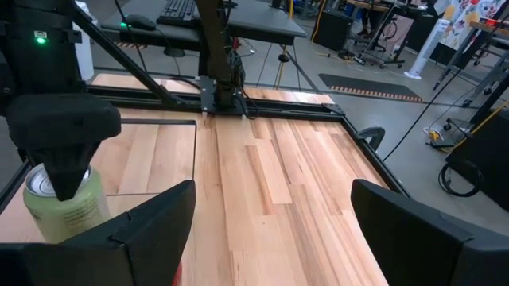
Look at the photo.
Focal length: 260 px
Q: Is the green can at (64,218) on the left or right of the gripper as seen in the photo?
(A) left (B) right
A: A
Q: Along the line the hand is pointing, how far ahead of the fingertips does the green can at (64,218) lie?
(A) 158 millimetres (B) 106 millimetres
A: B
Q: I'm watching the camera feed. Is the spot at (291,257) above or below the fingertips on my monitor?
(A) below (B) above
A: A
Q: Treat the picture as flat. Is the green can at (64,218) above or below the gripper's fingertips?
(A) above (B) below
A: B
